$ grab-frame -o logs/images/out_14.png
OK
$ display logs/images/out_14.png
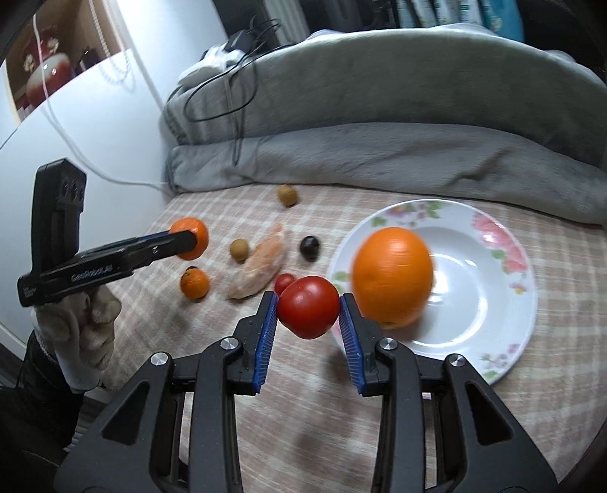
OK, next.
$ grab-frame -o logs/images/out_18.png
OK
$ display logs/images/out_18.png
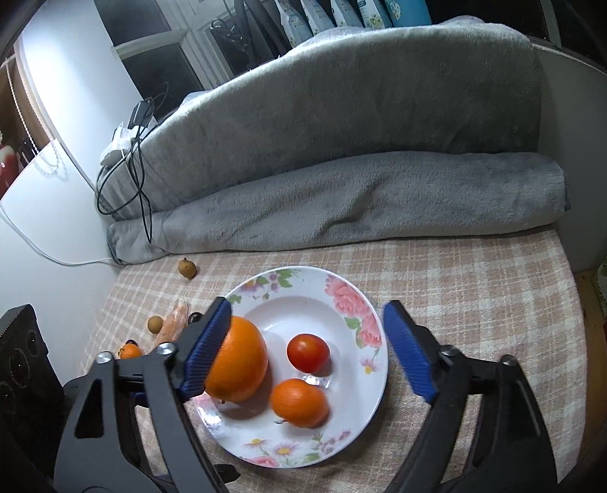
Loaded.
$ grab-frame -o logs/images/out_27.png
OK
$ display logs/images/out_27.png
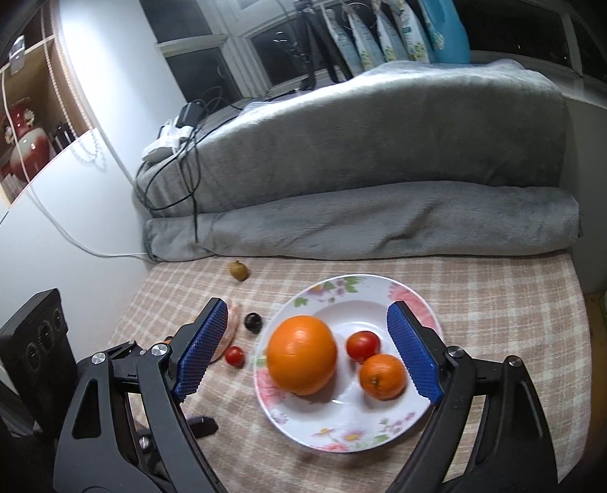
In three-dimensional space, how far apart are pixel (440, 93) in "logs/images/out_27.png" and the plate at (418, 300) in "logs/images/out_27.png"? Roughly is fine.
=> 207 millimeters or so.
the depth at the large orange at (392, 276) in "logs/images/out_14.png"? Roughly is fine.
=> The depth is 136 millimeters.
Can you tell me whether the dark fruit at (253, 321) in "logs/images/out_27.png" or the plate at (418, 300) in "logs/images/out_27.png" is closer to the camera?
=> The plate, it seems.
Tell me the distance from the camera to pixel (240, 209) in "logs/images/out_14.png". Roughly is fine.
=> 353 millimeters, roughly.
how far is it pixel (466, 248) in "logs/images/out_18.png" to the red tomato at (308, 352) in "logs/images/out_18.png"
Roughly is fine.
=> ~177 millimeters
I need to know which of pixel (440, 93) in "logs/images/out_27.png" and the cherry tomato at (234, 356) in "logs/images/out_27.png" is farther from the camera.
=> It would be the cherry tomato at (234, 356) in "logs/images/out_27.png".
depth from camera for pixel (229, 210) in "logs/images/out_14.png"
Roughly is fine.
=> It's roughly 360 millimeters from the lens.
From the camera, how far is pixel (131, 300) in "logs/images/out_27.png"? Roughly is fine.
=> Looks like 452 millimeters.
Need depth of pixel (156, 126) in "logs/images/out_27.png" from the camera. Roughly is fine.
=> It's about 510 millimeters away.
